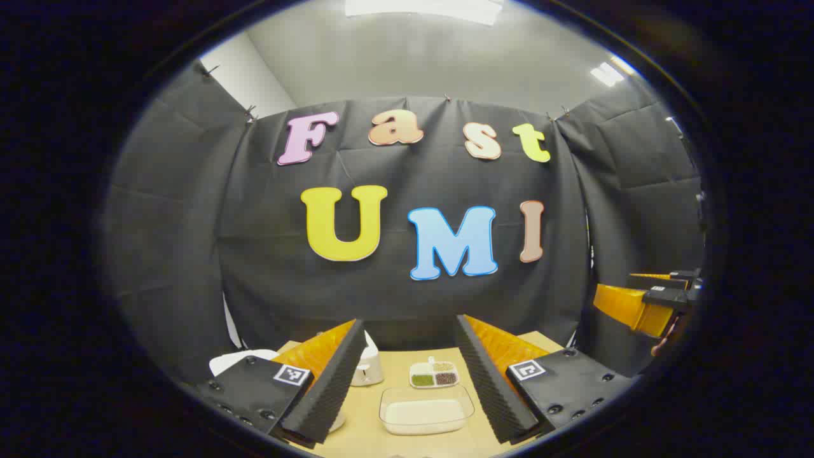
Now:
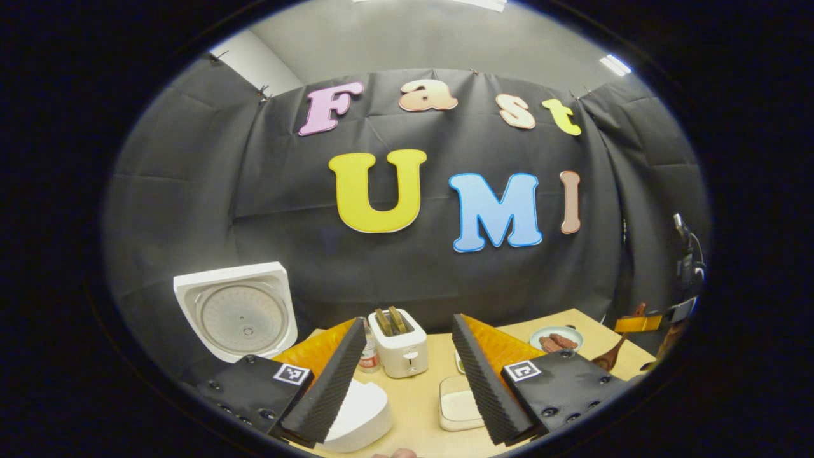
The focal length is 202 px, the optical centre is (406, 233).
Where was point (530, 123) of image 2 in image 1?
[495, 153]
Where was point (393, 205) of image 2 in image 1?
[356, 237]
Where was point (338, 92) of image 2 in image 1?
[314, 122]
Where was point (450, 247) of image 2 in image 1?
[407, 275]
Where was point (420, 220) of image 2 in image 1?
[381, 250]
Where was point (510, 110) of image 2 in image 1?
[476, 140]
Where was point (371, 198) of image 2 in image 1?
[337, 230]
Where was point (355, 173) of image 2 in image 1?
[323, 207]
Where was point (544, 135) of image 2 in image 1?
[508, 164]
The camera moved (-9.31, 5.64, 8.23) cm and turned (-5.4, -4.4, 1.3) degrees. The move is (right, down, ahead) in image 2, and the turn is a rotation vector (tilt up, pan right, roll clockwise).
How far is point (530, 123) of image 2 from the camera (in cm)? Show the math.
Match in image 1: (495, 153)
Lens distortion: too large to triangulate
Depth by eye ≈ 67.0 cm
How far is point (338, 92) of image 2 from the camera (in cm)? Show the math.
Match in image 1: (314, 122)
Lens distortion: too large to triangulate
Depth by eye ≈ 69.3 cm
